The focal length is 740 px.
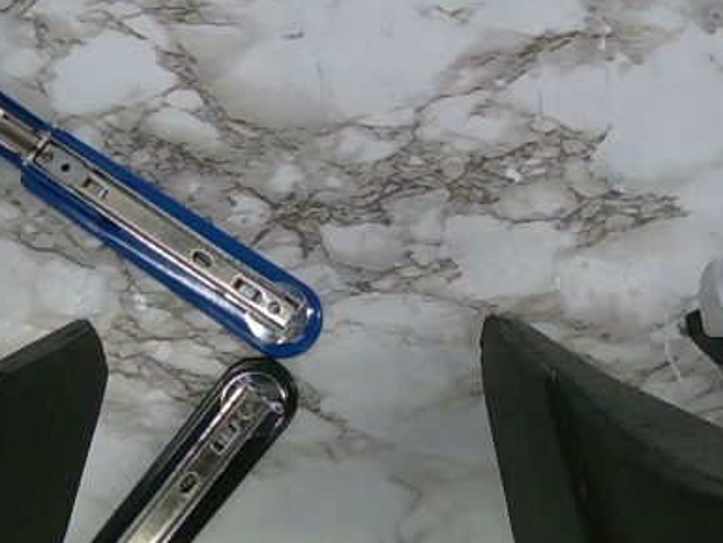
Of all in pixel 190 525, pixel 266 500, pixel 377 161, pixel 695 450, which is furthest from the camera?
pixel 377 161

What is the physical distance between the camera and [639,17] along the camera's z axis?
0.38 meters

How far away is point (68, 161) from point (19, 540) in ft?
0.76

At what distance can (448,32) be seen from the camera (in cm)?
36.7

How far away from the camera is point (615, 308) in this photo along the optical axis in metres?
0.36

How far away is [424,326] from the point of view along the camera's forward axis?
1.146 feet

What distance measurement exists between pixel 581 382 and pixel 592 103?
0.982 feet

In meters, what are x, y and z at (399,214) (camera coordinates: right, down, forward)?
(0.018, -0.028, 0.353)

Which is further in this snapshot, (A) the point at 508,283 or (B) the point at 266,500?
(A) the point at 508,283

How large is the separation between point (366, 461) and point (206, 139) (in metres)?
0.17

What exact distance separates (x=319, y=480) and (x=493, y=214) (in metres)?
0.15

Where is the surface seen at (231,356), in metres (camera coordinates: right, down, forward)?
(-0.060, 0.039, 0.334)

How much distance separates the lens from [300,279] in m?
0.34

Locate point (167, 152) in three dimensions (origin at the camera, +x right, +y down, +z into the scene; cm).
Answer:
(-9.1, -5.6, 34.0)

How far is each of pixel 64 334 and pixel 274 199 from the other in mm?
220

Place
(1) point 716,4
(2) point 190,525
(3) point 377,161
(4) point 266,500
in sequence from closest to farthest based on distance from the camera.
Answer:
(2) point 190,525 → (4) point 266,500 → (3) point 377,161 → (1) point 716,4

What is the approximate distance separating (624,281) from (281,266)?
0.551ft

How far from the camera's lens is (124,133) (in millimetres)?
338

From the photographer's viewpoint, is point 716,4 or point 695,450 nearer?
point 695,450

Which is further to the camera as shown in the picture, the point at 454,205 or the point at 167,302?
the point at 454,205

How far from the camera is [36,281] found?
1.067 feet

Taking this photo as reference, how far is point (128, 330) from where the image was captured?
1.079 ft

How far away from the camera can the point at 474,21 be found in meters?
0.37
